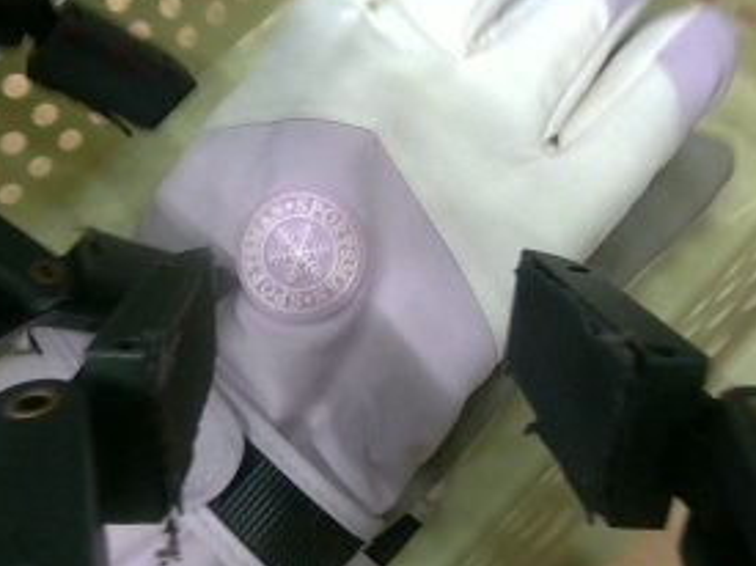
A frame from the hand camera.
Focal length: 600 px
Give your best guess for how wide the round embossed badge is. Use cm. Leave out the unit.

2.7

